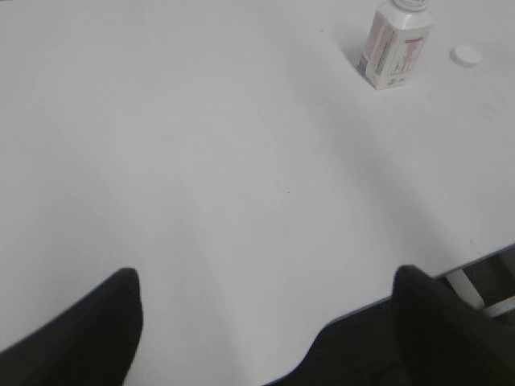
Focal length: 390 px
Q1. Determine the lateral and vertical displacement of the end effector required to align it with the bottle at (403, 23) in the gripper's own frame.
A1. right 6.5 inches and up 3.1 inches

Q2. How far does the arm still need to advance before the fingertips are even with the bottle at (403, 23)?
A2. 15.8 inches

